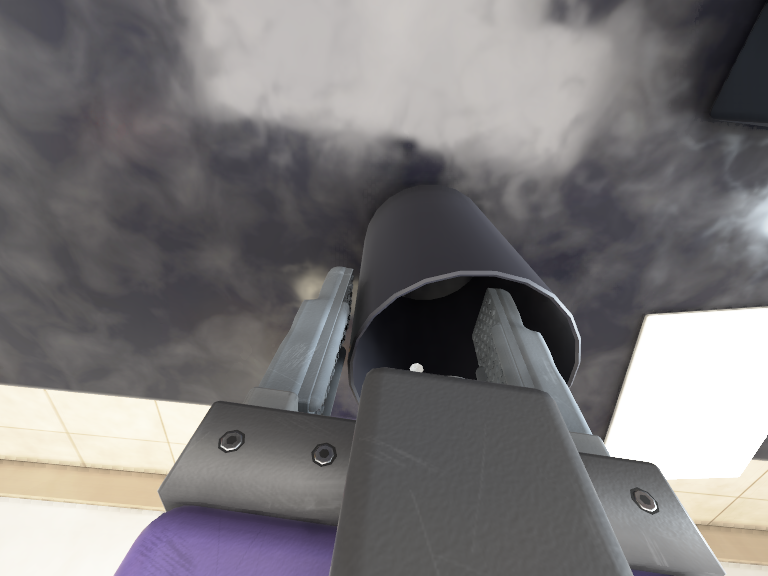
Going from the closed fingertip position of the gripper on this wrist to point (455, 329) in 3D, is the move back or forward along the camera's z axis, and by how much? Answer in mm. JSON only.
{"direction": "forward", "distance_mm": 67}

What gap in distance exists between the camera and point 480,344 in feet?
0.478

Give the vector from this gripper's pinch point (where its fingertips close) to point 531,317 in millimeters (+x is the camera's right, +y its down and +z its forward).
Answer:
(59, 8, 10)

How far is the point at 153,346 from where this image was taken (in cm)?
30.1

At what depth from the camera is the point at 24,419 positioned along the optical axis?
1493mm

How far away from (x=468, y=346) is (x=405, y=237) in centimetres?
8.9

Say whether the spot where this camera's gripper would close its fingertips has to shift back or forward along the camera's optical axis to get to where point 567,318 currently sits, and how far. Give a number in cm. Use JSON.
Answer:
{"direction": "back", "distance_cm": 3.8}

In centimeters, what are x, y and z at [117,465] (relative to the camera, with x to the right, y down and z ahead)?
(-129.4, 86.2, 164.0)

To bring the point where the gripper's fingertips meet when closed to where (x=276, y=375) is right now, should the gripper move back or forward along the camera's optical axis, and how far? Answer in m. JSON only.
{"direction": "back", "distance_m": 0.066}

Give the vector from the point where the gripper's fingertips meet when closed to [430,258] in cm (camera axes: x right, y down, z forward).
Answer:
(0.2, -1.8, -3.3)

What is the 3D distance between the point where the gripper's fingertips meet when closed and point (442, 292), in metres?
0.108

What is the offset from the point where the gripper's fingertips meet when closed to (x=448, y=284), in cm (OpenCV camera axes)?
(3.5, -1.0, 10.0)

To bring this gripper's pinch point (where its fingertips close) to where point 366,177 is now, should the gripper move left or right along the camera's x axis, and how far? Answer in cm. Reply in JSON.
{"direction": "left", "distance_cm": 2.6}

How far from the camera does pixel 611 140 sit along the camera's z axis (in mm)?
209

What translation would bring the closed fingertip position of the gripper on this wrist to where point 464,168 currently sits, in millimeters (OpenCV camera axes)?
(38, -85, 62)

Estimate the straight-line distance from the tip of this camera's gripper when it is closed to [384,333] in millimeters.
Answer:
53

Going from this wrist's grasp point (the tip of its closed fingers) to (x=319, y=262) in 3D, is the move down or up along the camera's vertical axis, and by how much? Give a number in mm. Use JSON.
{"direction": "up", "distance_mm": 26}

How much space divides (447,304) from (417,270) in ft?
0.453

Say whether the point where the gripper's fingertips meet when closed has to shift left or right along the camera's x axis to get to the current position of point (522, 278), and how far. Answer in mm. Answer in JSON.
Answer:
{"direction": "right", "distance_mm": 31}

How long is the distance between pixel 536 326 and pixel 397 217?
0.293 ft
